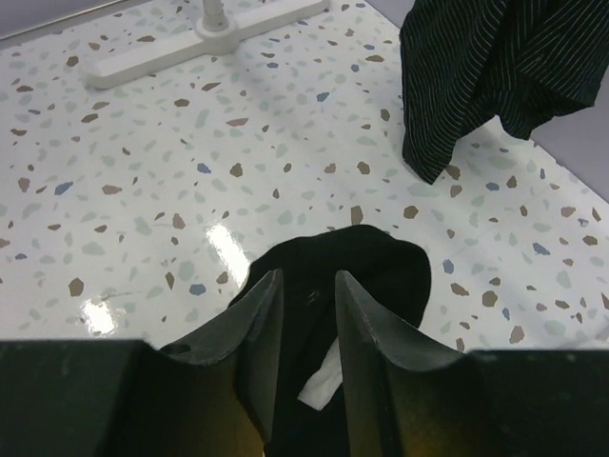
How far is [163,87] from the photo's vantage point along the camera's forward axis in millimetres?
487

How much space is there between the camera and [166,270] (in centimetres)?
37.3

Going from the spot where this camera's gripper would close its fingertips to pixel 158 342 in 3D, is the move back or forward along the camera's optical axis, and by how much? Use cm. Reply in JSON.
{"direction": "forward", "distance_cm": 19.2}

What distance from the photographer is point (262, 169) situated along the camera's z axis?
0.43m

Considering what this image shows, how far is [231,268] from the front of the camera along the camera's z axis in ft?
1.24

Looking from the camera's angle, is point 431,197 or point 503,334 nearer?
point 503,334

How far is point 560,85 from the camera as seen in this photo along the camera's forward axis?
0.975 ft

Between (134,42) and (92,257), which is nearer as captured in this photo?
(92,257)

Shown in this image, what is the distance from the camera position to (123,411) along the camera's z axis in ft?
0.10

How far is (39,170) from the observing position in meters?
0.42

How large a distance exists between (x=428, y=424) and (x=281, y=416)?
0.25 meters

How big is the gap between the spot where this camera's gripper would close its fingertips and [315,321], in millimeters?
152

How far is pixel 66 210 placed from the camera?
398 mm

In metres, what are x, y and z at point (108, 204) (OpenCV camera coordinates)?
(-0.221, -0.033, 0.404)

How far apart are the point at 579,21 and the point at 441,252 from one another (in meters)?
0.22

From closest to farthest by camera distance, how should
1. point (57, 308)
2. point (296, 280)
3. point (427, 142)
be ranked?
point (296, 280), point (57, 308), point (427, 142)

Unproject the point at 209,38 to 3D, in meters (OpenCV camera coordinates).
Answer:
(-0.137, -0.262, 0.498)

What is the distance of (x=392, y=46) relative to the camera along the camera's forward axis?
1.779 ft

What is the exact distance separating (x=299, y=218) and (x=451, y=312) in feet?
0.60

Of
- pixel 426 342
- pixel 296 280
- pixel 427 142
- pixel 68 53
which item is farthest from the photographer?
pixel 68 53

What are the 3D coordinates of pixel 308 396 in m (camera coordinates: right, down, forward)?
(-0.002, 0.122, 0.282)

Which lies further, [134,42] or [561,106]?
[134,42]

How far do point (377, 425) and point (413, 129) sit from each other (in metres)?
0.39

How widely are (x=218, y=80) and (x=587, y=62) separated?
405 millimetres

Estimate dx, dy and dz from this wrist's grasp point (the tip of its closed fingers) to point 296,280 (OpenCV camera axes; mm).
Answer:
(-12, 20, 161)

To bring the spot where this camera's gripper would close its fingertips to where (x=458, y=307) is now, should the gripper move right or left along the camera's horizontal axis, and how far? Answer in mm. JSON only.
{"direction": "right", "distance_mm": 146}

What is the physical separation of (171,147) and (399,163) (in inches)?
10.66
